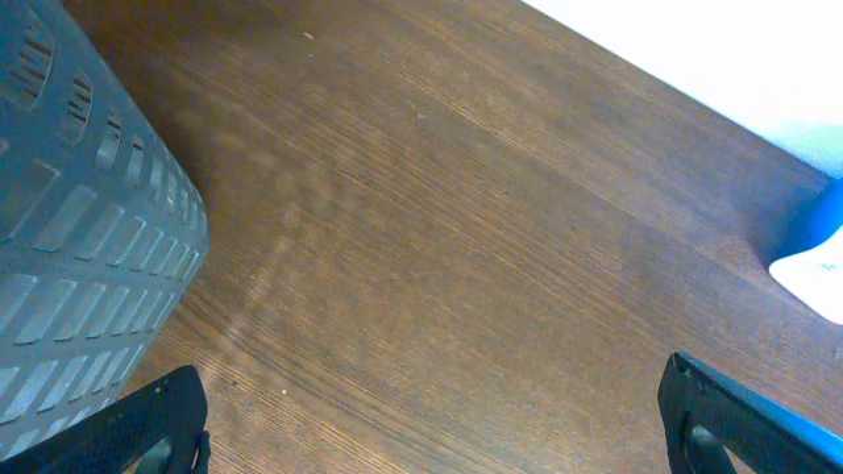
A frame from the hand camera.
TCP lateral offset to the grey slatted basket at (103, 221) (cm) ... left by 13.5
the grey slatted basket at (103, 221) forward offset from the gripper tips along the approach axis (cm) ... 9.4
